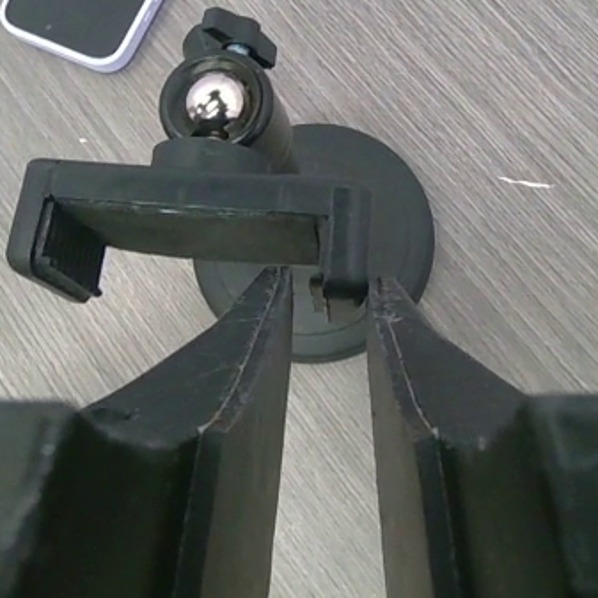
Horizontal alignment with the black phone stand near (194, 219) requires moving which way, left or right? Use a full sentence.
Relative to the gripper, the black phone stand near (194, 219) is on the left.
